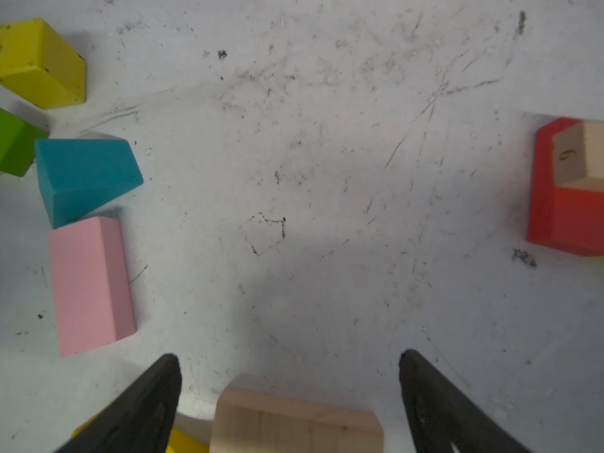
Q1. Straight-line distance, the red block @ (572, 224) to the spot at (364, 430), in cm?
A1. 13.1

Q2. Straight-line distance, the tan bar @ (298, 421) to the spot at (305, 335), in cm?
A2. 3.4

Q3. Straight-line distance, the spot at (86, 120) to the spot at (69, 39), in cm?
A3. 5.9

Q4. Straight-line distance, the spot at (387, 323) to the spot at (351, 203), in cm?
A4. 6.1

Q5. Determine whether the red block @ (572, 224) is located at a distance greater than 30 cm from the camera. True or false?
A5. False

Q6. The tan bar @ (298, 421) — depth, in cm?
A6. 11.6

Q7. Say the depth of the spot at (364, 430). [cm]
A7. 11.6

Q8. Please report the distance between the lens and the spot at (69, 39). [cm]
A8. 15.7

